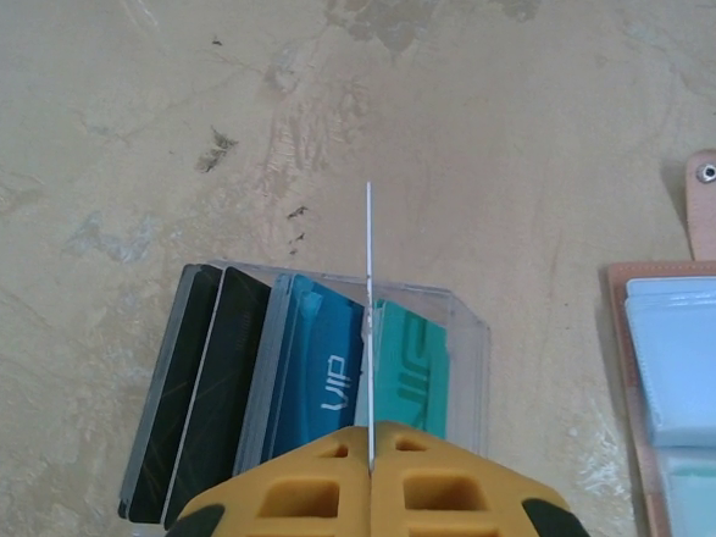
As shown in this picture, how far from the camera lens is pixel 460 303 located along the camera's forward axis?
23.5 cm

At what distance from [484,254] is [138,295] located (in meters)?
0.191

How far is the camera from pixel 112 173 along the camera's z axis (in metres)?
0.308

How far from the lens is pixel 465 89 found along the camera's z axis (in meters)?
0.290

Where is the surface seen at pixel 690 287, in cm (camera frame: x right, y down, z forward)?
(14.9, 0.8, 20.8)

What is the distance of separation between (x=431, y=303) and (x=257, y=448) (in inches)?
4.50

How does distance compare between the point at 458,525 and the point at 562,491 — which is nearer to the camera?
the point at 458,525

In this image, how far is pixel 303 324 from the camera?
7.08 inches

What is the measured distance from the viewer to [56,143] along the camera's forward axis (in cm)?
32.8

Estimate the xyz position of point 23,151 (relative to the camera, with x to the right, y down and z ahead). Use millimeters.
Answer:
(-232, -81, 330)

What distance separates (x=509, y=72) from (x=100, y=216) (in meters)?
0.268

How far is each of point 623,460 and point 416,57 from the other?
0.836 feet

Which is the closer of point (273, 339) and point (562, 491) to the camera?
point (273, 339)

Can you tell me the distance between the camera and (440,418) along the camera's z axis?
19.6 centimetres

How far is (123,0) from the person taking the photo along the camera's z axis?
384 millimetres

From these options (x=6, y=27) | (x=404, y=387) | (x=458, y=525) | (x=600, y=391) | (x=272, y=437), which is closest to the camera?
(x=458, y=525)

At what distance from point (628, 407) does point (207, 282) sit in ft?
0.604

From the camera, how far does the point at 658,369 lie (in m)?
0.196

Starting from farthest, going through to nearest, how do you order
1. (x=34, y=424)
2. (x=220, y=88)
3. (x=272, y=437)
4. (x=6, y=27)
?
1. (x=6, y=27)
2. (x=220, y=88)
3. (x=34, y=424)
4. (x=272, y=437)

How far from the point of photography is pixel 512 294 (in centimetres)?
23.3

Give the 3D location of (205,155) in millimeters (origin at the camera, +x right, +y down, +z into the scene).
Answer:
(-96, -71, 302)

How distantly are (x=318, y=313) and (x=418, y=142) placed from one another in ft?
0.460

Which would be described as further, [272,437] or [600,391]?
[600,391]
